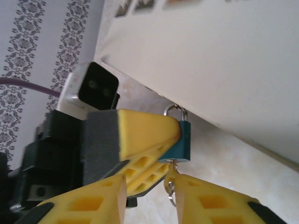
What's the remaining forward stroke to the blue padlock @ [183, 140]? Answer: It's 0.9 inches.
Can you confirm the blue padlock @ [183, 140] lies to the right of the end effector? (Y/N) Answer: Y
